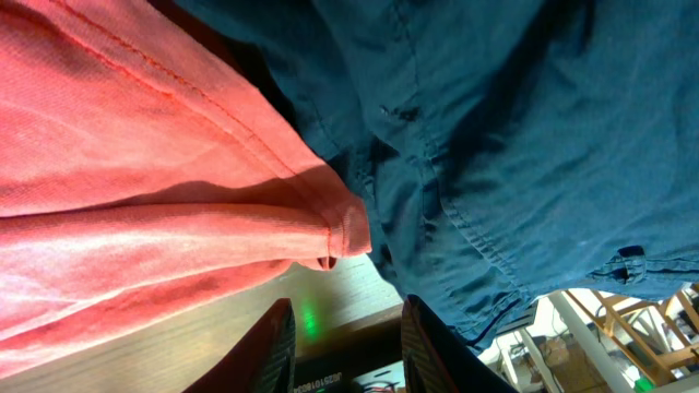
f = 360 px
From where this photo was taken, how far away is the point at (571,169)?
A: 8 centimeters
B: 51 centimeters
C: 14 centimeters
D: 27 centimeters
C
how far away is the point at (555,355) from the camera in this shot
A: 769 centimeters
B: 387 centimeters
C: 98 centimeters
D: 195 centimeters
D
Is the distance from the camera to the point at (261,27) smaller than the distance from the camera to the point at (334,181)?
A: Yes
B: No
A
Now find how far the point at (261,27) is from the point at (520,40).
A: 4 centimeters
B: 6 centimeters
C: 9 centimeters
C
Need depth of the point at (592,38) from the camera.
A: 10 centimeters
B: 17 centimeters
A
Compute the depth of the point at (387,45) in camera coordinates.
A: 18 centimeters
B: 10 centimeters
B
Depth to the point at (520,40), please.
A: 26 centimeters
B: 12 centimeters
B
